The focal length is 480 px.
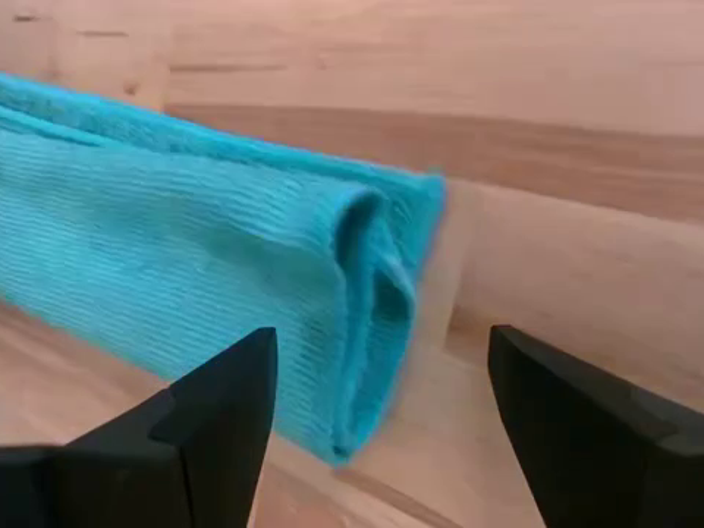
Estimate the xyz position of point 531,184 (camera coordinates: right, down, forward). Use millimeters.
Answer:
(43, -19, 114)

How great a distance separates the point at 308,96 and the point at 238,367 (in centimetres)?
8.8

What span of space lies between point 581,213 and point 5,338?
0.768 feet

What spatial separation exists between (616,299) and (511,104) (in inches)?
2.02

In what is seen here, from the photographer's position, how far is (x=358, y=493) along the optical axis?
0.447 feet

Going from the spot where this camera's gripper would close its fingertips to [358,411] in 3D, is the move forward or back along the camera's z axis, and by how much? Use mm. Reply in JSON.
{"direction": "forward", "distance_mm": 22}

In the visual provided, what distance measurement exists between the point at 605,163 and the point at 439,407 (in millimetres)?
71

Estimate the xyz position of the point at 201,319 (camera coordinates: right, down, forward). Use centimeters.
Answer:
(-4.7, 1.7, 14.7)

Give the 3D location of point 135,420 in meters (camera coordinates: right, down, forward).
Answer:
(-0.029, 0.021, 0.063)

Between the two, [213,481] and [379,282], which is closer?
[213,481]

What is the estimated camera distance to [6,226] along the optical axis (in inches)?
7.23

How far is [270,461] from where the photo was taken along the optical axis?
5.86 inches

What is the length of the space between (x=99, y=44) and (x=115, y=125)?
0.036 m

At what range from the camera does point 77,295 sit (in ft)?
0.547

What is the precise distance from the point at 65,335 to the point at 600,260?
19.3 centimetres

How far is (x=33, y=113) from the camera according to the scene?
184 millimetres

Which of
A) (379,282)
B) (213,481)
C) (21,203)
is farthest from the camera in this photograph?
(21,203)

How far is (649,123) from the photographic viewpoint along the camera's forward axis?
103 millimetres

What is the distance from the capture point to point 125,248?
0.527 ft

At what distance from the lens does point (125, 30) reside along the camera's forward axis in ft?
0.555

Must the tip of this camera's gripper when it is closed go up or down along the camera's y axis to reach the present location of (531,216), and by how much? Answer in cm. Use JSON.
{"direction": "up", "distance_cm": 3.0}

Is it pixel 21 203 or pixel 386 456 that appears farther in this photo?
pixel 21 203

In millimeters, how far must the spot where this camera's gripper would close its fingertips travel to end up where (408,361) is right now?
22

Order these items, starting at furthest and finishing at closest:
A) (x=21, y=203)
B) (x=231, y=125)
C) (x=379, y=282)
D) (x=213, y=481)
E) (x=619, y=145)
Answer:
(x=21, y=203), (x=231, y=125), (x=379, y=282), (x=619, y=145), (x=213, y=481)

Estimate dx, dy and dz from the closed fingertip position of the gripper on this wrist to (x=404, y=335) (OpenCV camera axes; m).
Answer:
(0.006, 0.000, 0.018)

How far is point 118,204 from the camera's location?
157 mm

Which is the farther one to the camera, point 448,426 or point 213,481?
point 448,426
